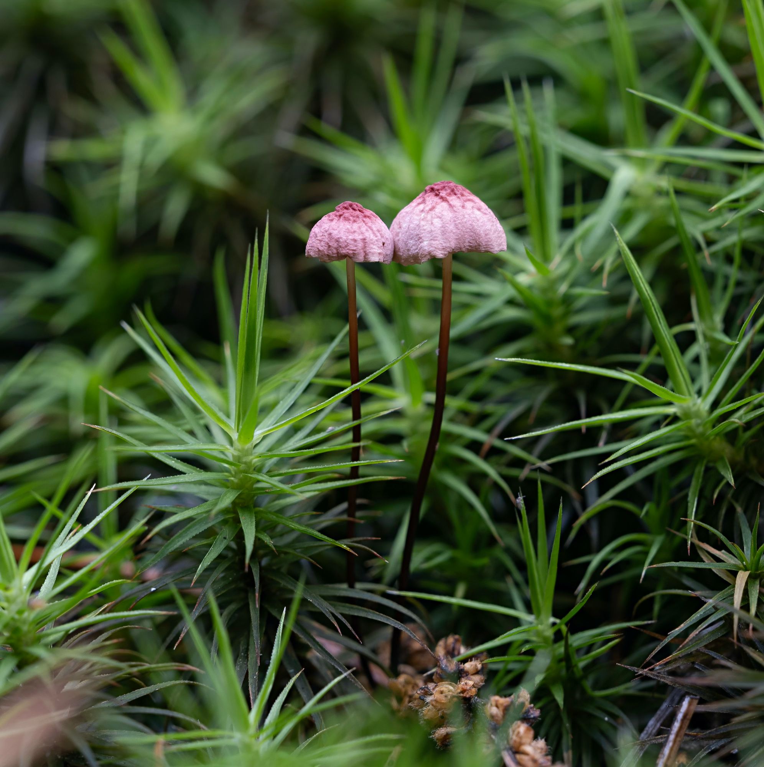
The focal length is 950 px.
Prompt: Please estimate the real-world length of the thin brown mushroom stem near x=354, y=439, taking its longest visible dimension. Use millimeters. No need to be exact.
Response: Roughly 39mm.

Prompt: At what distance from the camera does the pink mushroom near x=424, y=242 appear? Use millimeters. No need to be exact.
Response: Approximately 79mm.

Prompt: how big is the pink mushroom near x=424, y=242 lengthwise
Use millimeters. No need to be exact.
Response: Around 41mm, longest side.

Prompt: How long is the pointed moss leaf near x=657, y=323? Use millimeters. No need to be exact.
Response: 16mm end to end.

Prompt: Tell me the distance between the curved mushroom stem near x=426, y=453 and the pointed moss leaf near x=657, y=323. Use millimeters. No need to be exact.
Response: I get 23mm.

